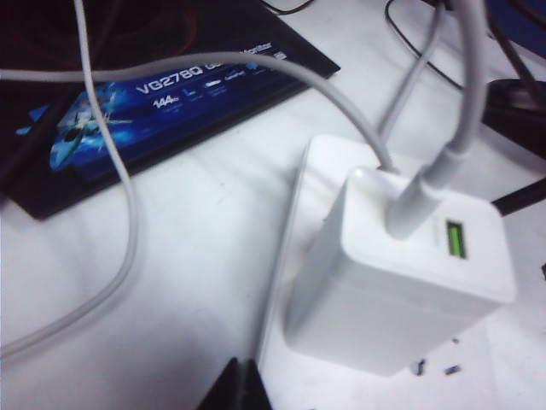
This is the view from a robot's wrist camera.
sideways offset of the long white power strip from fingertips (m; positive means right)	0.016
Own-frame vertical fingertip shift toward the long white power strip	down
fingertip approach distance the long white power strip (m)	0.026
